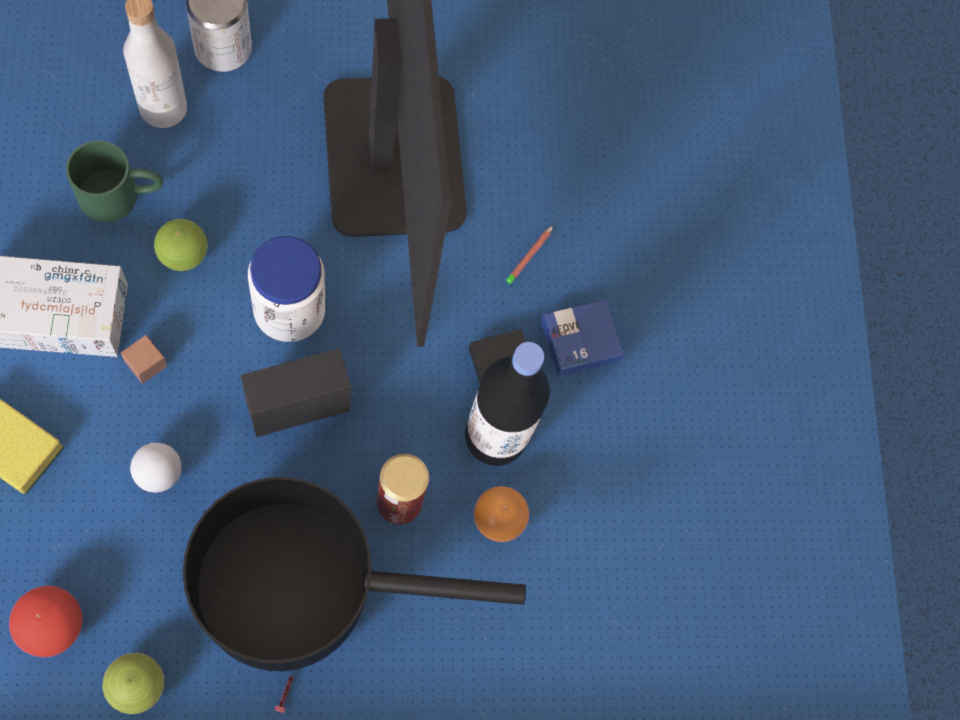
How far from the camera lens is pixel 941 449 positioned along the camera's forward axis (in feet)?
7.99

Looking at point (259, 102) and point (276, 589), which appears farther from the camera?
point (259, 102)

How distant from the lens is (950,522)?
2394 mm

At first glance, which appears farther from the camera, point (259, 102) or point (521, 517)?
point (259, 102)

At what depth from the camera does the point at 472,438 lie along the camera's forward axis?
5.295ft

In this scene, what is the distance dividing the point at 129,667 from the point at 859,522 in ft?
2.85

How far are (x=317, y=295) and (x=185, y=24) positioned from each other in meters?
0.47

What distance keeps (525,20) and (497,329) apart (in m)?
0.44

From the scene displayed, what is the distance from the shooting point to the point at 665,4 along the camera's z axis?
188.5 centimetres

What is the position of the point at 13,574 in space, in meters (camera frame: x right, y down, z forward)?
(-0.526, 0.242, 1.561)

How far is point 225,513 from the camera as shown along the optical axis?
5.092 feet

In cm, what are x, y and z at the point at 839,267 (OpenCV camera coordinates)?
(46.4, -11.9, 178.6)

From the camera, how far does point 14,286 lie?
160.5 cm

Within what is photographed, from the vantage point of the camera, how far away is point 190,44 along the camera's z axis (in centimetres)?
179.4

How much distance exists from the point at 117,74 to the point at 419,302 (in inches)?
22.97

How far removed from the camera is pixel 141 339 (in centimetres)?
162.6
